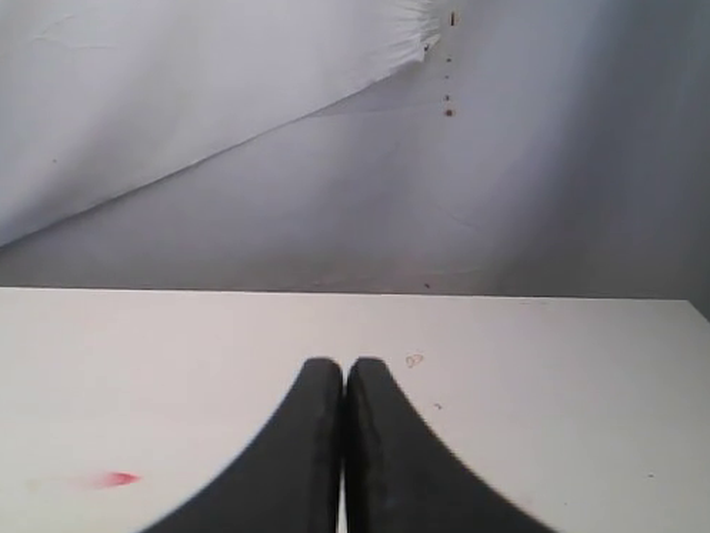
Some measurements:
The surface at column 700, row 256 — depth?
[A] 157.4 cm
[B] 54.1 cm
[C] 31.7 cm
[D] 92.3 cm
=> [D]
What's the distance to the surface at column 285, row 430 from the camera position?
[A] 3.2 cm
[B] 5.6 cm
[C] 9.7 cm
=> [C]
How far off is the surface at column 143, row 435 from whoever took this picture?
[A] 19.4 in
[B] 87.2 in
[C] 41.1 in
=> [A]
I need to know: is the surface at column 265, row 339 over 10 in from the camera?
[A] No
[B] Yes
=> [B]
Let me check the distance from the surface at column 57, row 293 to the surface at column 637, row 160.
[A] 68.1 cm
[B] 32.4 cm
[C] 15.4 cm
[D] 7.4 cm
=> [A]
